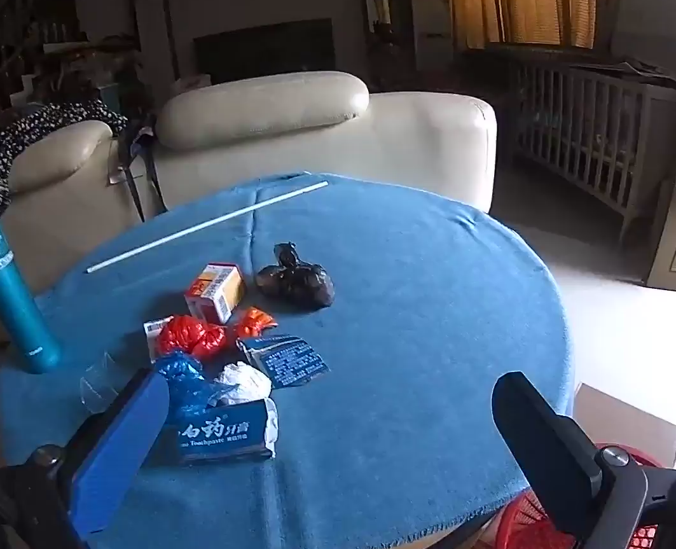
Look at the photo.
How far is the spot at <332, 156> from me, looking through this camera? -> 92.1 centimeters
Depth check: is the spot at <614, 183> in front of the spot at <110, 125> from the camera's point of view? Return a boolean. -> false
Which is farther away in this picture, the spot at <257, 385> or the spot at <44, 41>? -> the spot at <44, 41>
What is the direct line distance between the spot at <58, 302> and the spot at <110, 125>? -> 65.9 centimeters
